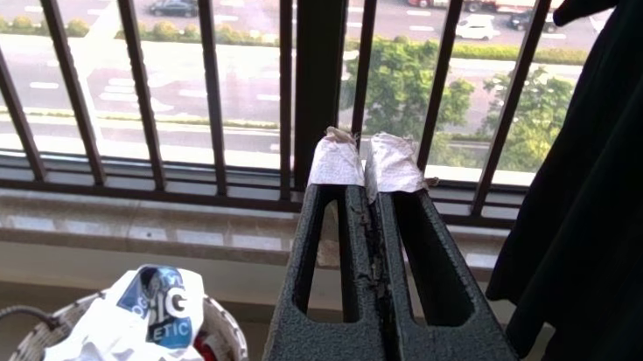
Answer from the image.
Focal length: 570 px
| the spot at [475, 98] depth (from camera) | 99 centimeters. |
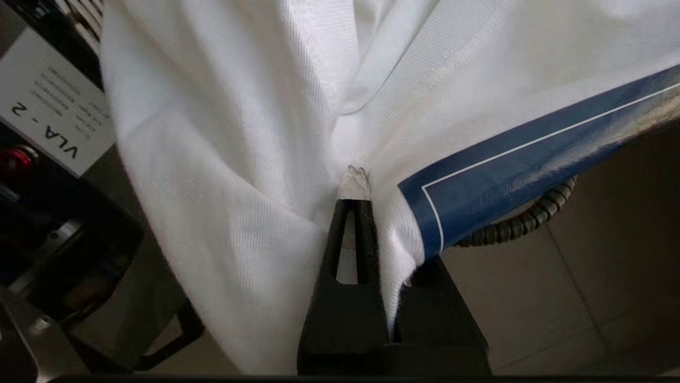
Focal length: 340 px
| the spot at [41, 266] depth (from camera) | 34 centimeters. |
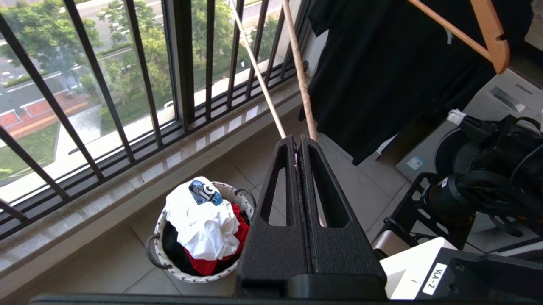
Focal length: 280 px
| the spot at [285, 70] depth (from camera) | 151 centimeters. |
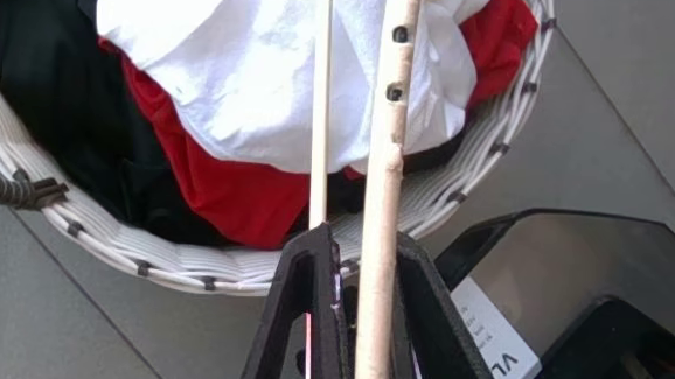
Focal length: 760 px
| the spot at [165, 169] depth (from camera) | 45 centimeters. |
